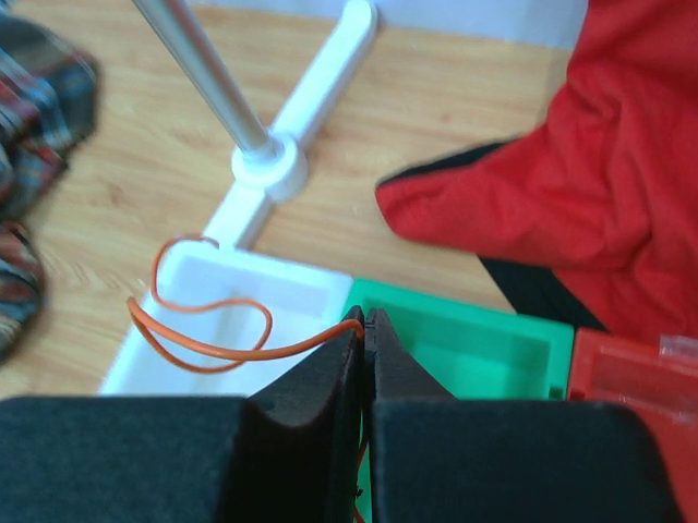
From the camera's viewpoint, the farther of pixel (217, 135) and pixel (436, 157) is pixel (217, 135).
Of pixel (494, 319) and pixel (544, 442), the more remote from the camera is pixel (494, 319).
Along the camera's viewing axis, pixel (460, 71) is 410mm out.
